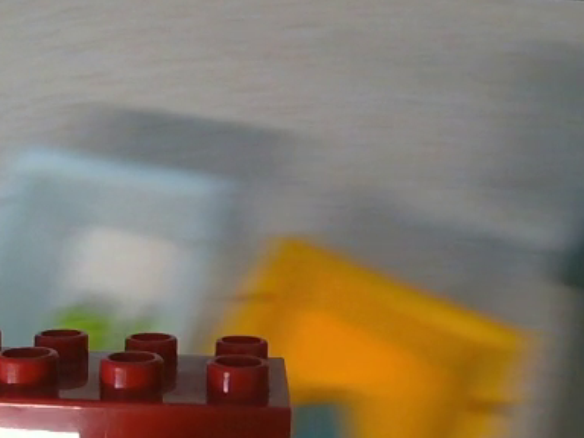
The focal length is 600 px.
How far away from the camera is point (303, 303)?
326 millimetres

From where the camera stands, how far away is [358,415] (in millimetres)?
315

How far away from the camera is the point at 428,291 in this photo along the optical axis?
0.343 m

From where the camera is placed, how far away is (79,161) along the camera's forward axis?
1.010 feet

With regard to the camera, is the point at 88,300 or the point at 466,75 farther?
the point at 466,75

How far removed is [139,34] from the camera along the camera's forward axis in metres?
0.441

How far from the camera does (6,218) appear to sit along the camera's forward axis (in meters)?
0.308

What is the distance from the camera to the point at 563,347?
324 mm

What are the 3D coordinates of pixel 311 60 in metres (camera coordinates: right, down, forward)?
(0.012, -0.108, 0.417)

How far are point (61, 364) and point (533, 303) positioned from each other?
0.296m

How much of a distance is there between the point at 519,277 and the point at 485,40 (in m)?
0.165

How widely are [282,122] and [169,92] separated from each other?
0.084m

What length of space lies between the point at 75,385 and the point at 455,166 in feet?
1.060

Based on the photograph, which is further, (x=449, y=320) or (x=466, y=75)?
(x=466, y=75)

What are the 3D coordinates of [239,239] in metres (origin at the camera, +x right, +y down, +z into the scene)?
(-0.033, 0.013, 0.366)

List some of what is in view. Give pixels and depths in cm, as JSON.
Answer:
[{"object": "hollow frame-shaped brick", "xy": [66, 422], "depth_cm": 7.6}]

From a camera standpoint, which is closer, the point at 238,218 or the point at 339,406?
the point at 339,406

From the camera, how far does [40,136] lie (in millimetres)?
412
